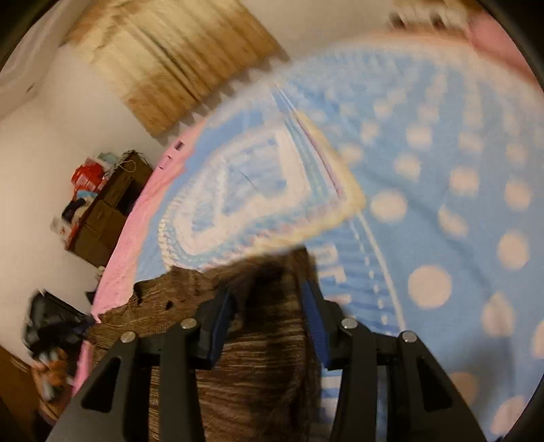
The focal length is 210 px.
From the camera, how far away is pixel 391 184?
14.7 centimetres

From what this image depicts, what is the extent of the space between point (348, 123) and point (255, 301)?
9.17 inches

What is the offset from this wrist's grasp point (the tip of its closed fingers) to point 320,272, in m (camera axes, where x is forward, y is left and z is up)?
(0.016, -0.038, 0.008)

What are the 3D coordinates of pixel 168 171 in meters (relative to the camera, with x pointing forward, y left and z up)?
(0.646, 0.335, 0.210)

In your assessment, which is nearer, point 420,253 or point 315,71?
point 420,253

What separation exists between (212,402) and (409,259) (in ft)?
0.546

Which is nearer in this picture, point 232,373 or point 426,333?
point 426,333

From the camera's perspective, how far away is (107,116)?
149.4 centimetres

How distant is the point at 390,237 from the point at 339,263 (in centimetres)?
4.2

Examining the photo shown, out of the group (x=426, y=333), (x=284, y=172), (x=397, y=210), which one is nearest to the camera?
(x=426, y=333)

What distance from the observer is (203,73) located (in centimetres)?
136.6

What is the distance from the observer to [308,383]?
3.75 inches

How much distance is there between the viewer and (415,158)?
143mm

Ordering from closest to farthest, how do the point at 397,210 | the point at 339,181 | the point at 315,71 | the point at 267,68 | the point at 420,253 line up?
1. the point at 420,253
2. the point at 397,210
3. the point at 339,181
4. the point at 315,71
5. the point at 267,68

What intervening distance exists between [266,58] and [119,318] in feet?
6.668

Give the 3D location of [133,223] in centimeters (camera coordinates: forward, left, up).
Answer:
(54.5, 40.2, 2.8)

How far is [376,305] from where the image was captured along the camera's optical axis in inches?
4.26

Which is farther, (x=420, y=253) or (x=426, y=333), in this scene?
(x=420, y=253)

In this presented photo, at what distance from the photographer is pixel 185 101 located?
1.546 m

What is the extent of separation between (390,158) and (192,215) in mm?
281

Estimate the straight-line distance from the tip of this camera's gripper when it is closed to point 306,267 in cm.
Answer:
3.4

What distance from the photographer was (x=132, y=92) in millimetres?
1356

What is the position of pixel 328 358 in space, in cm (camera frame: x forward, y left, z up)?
(6.3, -2.3, -4.5)

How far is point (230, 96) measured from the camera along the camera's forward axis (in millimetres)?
1630

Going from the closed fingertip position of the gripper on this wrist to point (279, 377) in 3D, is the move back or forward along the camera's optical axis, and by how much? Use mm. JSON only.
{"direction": "back", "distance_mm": 27}

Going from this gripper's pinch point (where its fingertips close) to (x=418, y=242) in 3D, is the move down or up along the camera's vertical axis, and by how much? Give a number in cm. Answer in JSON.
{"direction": "up", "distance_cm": 3.0}

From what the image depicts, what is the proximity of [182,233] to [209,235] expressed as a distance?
74 millimetres
